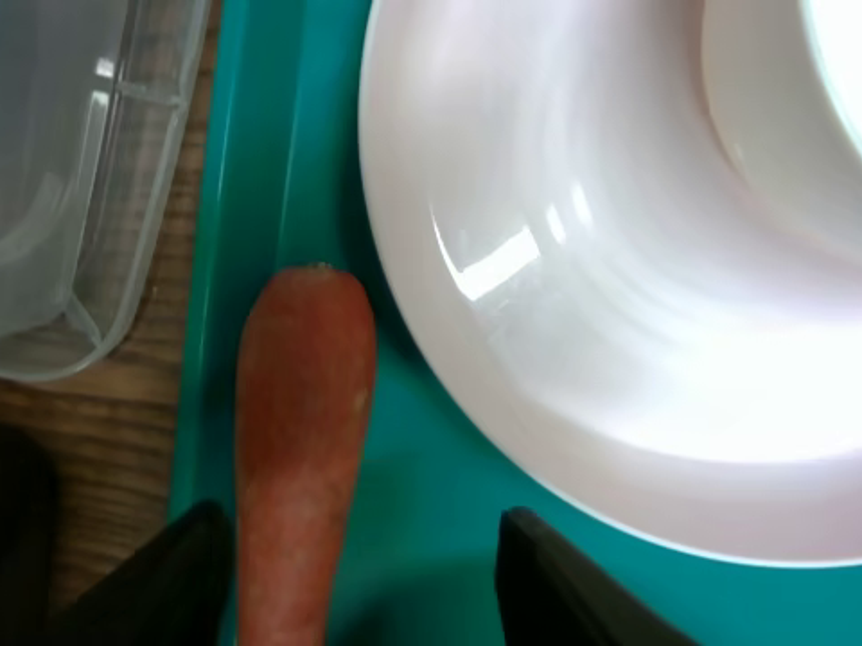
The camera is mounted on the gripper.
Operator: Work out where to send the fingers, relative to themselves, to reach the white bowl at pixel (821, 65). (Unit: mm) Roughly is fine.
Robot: 103 millimetres right, 68 millimetres up and 71 millimetres forward in the hand's frame.
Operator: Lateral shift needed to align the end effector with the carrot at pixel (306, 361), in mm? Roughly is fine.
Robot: Around 11 millimetres left.
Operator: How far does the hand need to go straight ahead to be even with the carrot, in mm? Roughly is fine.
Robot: Estimated 31 millimetres.
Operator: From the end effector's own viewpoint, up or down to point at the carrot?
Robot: Up, in the image.
